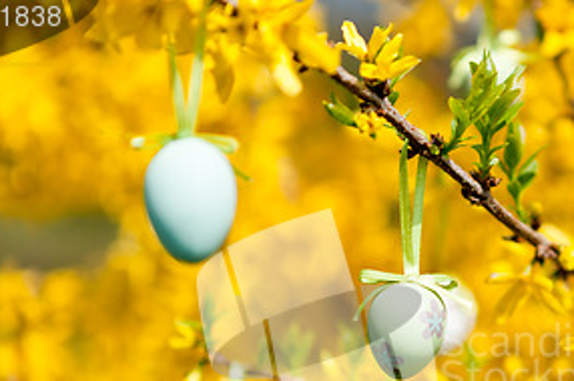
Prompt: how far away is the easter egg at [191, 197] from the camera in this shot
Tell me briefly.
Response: Somewhere near 55 centimeters.

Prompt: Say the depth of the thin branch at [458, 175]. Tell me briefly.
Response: Estimated at 60 centimeters.

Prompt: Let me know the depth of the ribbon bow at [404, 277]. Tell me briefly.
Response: The ribbon bow at [404, 277] sits about 58 centimeters away.

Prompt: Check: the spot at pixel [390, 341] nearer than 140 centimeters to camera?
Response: Yes

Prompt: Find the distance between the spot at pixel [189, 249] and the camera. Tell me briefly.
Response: It's 56 centimeters away.

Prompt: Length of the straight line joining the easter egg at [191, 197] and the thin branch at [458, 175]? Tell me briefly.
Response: Somewhere around 13 centimeters.

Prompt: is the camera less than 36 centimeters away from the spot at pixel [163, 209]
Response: No

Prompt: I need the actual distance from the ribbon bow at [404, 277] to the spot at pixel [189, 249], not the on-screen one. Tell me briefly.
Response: Looks like 10 centimeters.

